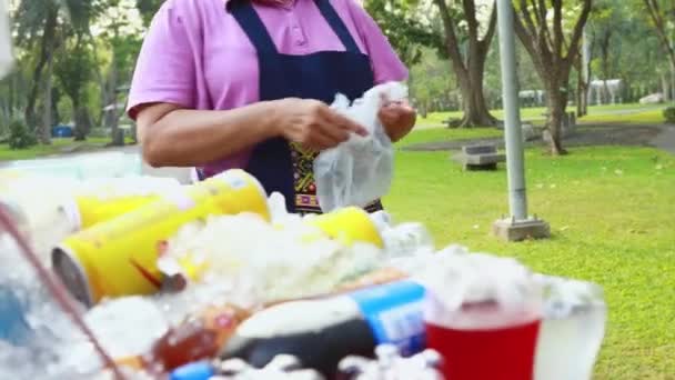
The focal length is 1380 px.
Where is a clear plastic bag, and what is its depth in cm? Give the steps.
Location: (359, 153)
Edges: (338, 208), (385, 83)
Apparent size = √((385 - 338)² + (208 - 83)²) = 134 px
Actual size ≈ 23.0 cm
Depth = focal length × actual size / apparent size = 1380 × 23.0 / 134 = 236.9 cm
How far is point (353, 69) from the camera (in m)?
2.507
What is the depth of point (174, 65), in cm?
239.9
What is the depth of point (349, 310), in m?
1.643
